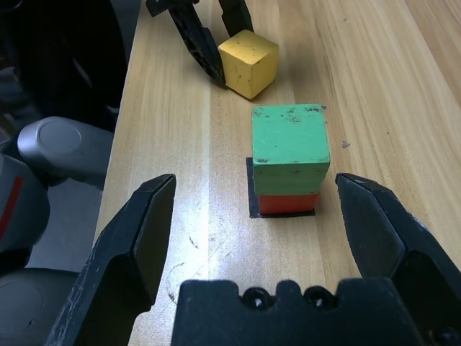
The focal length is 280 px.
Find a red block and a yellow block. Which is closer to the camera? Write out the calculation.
Red block: pixel (297, 203), depth ≈ 19.8 cm
Yellow block: pixel (248, 55), depth ≈ 24.8 cm
Compare the depths: 19.8 < 24.8
Closer to the camera: red block
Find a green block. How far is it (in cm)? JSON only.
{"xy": [290, 142], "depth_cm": 15.4}
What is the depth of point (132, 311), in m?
0.09
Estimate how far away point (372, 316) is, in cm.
5.5
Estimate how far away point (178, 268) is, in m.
0.20
